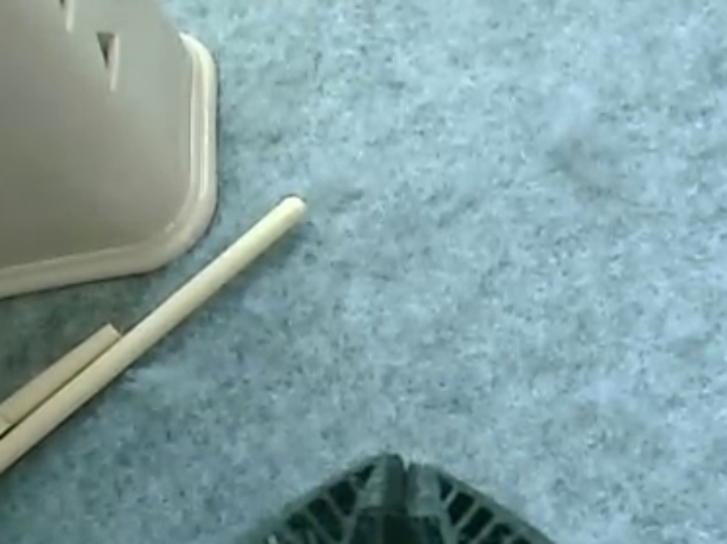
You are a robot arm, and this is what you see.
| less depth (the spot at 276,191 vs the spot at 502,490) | The spot at 502,490 |
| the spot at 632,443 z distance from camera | 0.166 m |
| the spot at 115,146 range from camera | 0.188 m |
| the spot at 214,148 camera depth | 0.224 m |
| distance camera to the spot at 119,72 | 0.188 m |
